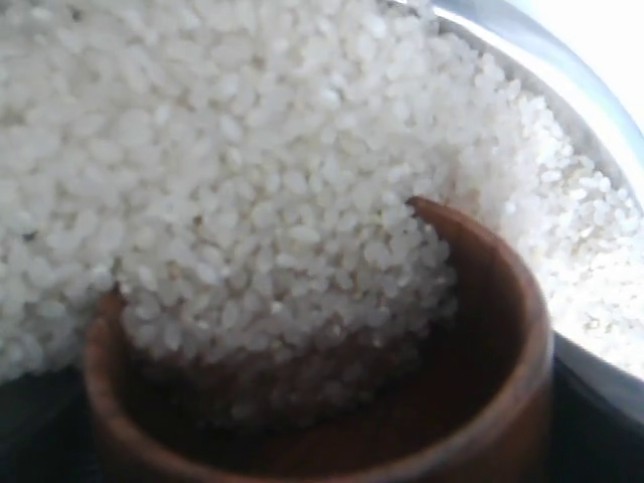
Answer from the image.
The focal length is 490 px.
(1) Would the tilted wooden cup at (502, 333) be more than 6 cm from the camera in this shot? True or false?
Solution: True
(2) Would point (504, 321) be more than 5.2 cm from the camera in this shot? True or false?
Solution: True
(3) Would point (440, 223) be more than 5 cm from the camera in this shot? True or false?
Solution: True
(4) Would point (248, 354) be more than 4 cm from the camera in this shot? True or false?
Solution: True
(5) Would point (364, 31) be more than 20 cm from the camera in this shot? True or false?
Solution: False
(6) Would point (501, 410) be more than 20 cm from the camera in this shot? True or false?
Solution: False
